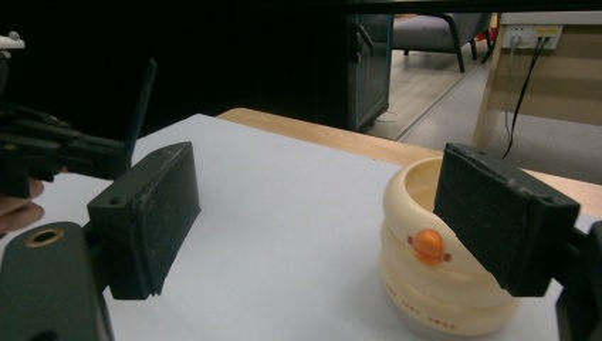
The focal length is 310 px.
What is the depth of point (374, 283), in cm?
26.3
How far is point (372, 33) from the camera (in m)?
1.66
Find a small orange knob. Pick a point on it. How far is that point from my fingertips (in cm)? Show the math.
Where the fingertips would meet: pixel (324, 188), depth ≈ 11.2 cm
Small orange knob: pixel (428, 243), depth ≈ 17.9 cm
Ahead = object depth − fingertip depth = 17.9 − 11.2 = 6.7 cm
Right of the fingertips ≈ 6.6 cm
Down from the fingertips ≈ 3.6 cm
Straight-line distance = √(ahead² + right² + down²) = √(6.7² + 6.6² + 3.6²) = 10.1 cm
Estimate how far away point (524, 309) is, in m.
0.23
